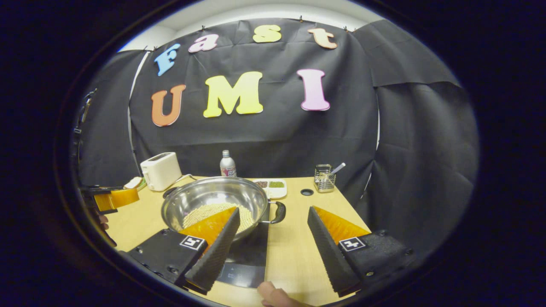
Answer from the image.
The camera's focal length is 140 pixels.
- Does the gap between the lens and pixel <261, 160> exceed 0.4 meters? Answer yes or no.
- yes
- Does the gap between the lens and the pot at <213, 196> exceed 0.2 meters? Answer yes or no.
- yes
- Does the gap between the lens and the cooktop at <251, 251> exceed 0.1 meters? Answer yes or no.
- yes
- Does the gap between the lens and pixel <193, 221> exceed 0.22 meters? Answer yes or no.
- yes
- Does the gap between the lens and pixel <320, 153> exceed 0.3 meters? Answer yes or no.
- yes
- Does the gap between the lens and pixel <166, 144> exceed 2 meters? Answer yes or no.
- no
